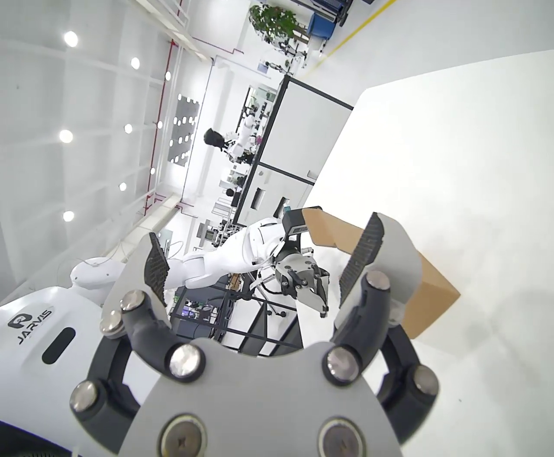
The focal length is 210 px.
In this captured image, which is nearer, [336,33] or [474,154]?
[474,154]

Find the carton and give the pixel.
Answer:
(433, 282)

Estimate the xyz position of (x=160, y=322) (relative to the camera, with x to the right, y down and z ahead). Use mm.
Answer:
(-37, 35, 68)

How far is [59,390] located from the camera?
28.1 centimetres

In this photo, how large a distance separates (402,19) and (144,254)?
9.513 feet

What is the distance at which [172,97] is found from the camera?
522.3 cm

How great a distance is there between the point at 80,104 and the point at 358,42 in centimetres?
448.5

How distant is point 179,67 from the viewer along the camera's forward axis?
4.95 meters

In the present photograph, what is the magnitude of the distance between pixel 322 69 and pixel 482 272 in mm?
4413

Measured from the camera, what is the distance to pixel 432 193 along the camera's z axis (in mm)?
285

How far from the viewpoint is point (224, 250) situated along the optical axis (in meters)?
0.55

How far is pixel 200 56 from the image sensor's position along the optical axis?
15.685 feet

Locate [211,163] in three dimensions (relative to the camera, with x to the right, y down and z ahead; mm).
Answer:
(-1614, -1495, 5705)

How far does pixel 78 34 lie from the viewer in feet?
9.07

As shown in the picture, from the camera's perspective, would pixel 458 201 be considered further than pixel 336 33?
No

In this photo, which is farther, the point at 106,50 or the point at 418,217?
the point at 106,50

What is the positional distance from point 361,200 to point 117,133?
5.49m

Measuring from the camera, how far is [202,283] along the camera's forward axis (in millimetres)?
577
